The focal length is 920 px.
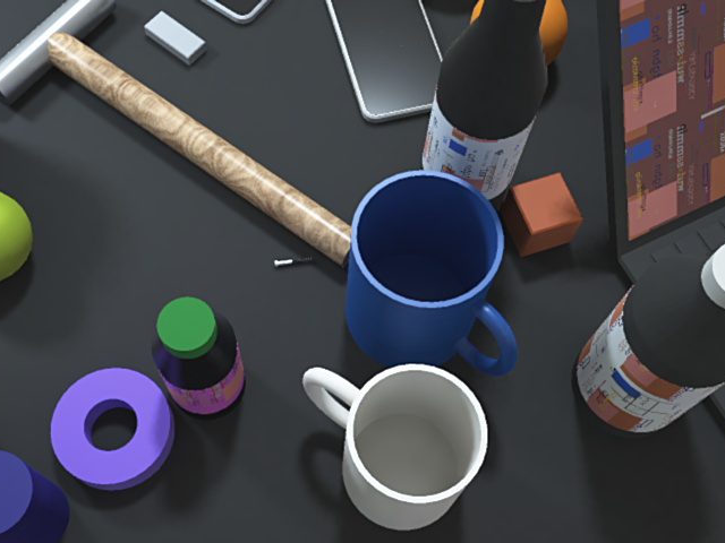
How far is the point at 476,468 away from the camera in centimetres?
46.7

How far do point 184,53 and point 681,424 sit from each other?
0.43m

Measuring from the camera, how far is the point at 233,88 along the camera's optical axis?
0.67m

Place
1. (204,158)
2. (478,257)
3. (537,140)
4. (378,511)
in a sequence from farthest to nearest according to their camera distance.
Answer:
(537,140)
(204,158)
(478,257)
(378,511)

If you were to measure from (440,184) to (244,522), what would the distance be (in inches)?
9.04

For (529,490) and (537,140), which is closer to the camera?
(529,490)

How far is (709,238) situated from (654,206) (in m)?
0.05

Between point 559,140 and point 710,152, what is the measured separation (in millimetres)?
106

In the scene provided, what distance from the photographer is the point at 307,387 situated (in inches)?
20.55

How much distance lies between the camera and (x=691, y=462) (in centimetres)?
56.9

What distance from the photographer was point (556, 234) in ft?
1.98

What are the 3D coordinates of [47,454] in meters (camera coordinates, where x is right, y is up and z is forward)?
(-0.192, -0.111, 0.553)

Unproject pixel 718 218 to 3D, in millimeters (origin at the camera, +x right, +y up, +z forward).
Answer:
(241, 36, 626)

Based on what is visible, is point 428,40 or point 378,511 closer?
point 378,511

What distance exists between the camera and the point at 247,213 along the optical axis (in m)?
0.62

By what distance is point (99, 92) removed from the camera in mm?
640

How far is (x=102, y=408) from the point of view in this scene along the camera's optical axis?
22.04 inches

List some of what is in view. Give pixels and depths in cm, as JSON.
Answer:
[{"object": "block", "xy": [176, 37], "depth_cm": 67.0}, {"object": "bottle", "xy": [675, 338], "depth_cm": 45.4}, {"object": "mug", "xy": [425, 261], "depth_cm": 61.2}, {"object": "cylinder", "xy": [5, 501], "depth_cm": 46.5}]
